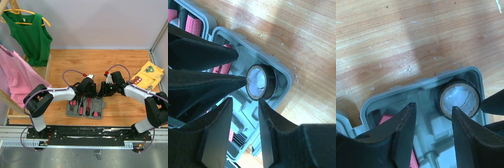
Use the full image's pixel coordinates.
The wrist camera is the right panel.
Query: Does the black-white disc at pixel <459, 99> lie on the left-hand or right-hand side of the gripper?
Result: right
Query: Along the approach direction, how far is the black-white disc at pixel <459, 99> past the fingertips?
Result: 1.6 centimetres
